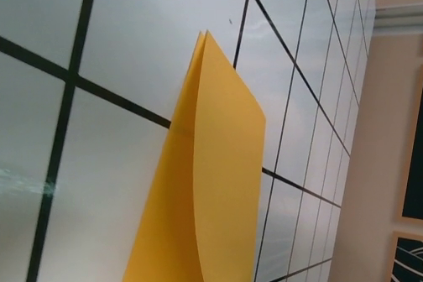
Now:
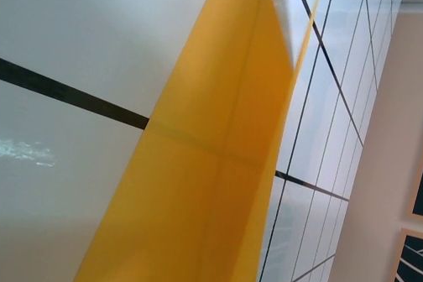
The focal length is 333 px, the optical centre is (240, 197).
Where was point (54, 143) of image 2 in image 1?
[109, 133]
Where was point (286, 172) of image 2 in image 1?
[274, 171]
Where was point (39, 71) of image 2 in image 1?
[102, 88]
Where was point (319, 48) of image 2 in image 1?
[294, 69]
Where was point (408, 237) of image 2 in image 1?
[400, 239]
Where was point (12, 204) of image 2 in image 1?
[86, 169]
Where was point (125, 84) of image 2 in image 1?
[149, 96]
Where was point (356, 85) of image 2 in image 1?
[335, 100]
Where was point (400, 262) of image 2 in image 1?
[395, 263]
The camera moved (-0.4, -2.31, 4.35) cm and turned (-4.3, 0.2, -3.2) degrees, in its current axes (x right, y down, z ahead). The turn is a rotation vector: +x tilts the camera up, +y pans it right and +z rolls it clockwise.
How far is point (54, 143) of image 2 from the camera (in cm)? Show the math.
In image 1: (109, 133)
Lens distortion: small
Corrected for the turn = (109, 133) rotated by (4.3, -0.2, 3.2) degrees = (110, 99)
Disparity in x = 110 − 54 = 56 px
Pixels from centre = 110 − 240 = -130 px
Depth = (focal length × move right − pixels from centre × move ahead) ÷ disparity = (333 × (-0.4) − (-130) × 4.35) ÷ 56 = (-133.2 − (-565.5)) ÷ 56 = 432.3 ÷ 56 = 7.7 cm
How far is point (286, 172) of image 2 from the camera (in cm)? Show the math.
In image 1: (274, 171)
Lens distortion: small
Corrected for the turn = (274, 171) rotated by (4.3, -0.2, 3.2) degrees = (275, 148)
Disparity in y = 148 − 172 = -24 px
Pixels from centre = 148 − 197 = -49 px
Depth = (focal length × move down − pixels from centre × move ahead) ÷ disparity = (333 × (-2.31) − (-49) × 4.35) ÷ (-24) = (-769.23 − (-213.15)) ÷ (-24) = -556.08 ÷ (-24) = 23.2 cm
